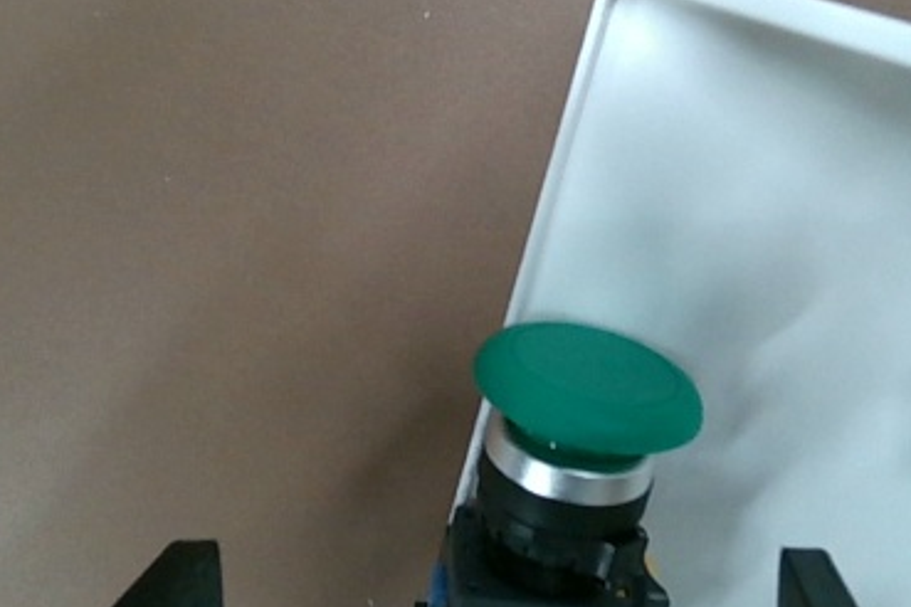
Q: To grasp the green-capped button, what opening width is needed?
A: 0.046 metres
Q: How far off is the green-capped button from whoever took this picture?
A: 0.192 metres
